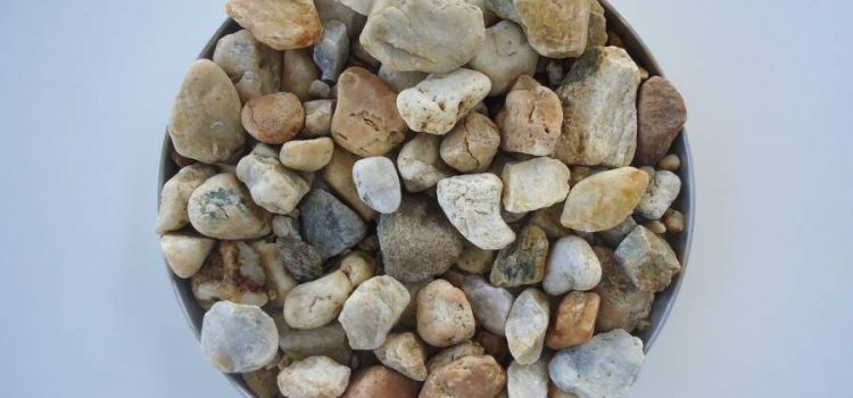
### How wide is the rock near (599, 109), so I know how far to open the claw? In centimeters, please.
2.8cm

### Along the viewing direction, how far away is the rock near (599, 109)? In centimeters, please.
39.1cm

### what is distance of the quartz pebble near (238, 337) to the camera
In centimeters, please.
37.9cm

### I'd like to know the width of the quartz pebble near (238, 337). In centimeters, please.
3.0cm

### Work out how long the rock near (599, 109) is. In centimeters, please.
4.6cm

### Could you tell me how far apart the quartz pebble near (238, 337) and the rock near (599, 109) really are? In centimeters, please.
16.1cm

